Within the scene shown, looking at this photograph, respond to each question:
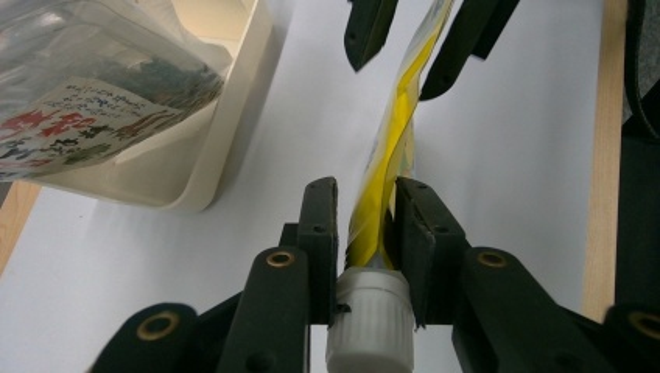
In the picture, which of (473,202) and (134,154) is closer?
(473,202)

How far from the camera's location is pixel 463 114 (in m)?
0.277

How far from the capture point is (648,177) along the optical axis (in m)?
0.296

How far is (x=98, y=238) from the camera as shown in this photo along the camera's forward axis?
32.2 centimetres

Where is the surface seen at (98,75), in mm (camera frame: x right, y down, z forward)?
(-109, -53, 158)

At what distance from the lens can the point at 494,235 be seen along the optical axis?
24.9 cm

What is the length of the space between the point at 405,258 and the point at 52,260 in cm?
37.9

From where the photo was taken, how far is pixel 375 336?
0.075 m

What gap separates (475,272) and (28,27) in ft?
0.545

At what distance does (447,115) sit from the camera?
0.917ft

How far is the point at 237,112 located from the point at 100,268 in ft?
0.637

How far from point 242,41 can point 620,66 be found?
304 millimetres

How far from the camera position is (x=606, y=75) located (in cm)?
26.1

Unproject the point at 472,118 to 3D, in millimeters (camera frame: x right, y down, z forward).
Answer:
(116, -55, 274)

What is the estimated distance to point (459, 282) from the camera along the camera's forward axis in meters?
0.074

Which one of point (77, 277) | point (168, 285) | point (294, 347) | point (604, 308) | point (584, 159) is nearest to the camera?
point (294, 347)

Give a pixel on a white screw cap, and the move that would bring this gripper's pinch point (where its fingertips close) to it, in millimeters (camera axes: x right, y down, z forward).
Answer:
(369,319), offset (0, 23, -36)

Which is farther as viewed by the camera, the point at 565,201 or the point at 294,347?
the point at 565,201
